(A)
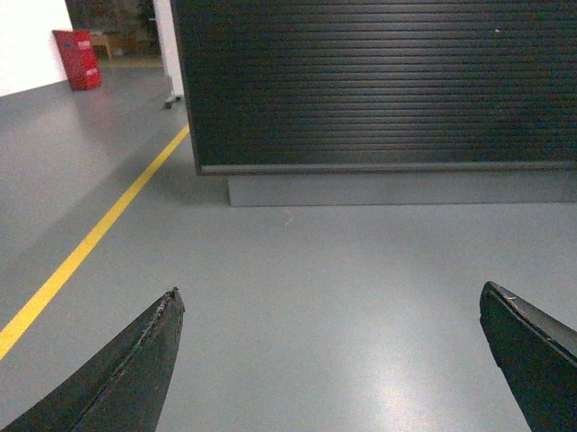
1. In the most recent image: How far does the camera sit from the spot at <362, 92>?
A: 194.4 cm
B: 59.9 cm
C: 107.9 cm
C: 107.9 cm
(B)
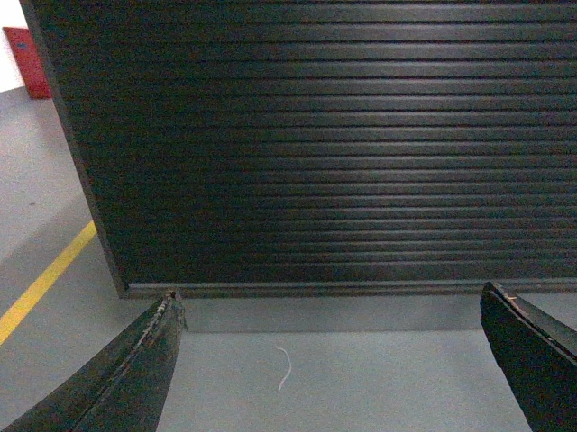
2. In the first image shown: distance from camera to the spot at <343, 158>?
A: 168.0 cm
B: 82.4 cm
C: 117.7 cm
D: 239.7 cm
C: 117.7 cm
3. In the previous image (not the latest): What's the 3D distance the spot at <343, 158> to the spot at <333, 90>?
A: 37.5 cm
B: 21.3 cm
B: 21.3 cm
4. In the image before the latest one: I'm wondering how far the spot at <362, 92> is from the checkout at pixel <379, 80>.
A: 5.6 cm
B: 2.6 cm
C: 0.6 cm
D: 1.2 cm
A: 5.6 cm
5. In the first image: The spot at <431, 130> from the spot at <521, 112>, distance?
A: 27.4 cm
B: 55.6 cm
A: 27.4 cm
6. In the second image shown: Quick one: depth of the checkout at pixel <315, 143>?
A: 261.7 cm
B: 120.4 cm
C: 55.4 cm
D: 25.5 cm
C: 55.4 cm
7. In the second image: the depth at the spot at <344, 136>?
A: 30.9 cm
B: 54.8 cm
B: 54.8 cm
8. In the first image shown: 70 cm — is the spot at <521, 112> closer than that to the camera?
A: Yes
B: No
B: No
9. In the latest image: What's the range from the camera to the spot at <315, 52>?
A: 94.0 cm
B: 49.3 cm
B: 49.3 cm
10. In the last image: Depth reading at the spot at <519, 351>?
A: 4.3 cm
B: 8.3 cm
B: 8.3 cm
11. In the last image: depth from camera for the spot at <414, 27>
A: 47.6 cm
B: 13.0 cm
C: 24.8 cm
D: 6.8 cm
A: 47.6 cm
